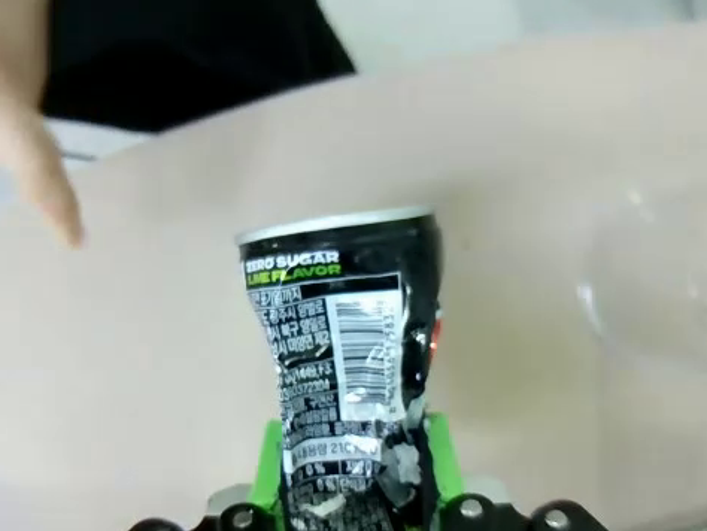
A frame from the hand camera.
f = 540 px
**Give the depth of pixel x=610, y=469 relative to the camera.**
247 millimeters

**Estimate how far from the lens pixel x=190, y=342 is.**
293 millimeters

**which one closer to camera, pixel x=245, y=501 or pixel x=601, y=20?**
pixel x=245, y=501

